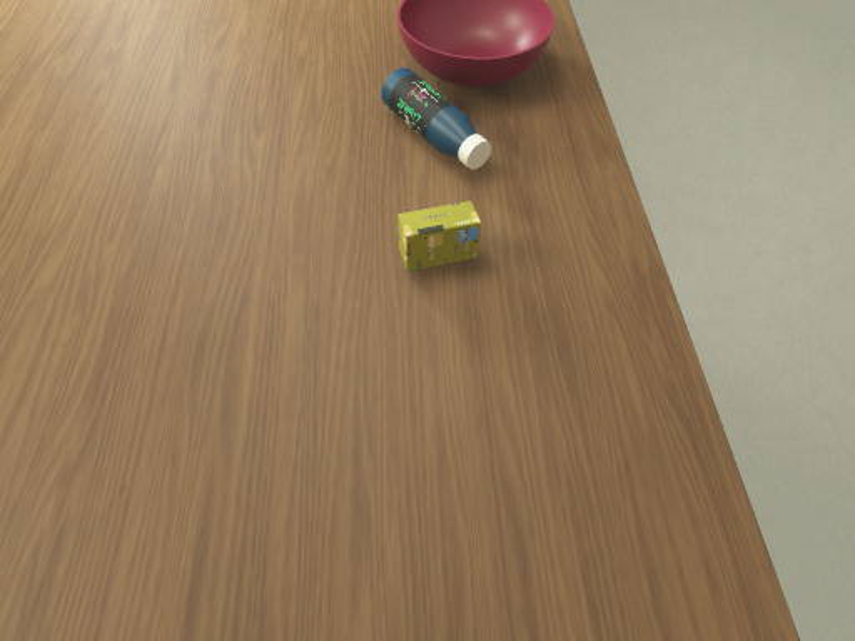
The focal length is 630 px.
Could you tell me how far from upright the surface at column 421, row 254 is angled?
0 deg

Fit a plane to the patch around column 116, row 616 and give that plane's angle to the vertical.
90 deg

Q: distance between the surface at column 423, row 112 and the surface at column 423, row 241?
0.17 metres

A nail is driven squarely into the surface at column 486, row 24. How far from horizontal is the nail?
46 deg

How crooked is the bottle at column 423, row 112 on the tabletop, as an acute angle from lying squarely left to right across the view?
53 deg

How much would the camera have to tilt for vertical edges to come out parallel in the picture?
54 deg

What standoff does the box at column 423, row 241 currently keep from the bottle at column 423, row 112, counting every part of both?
0.08 metres

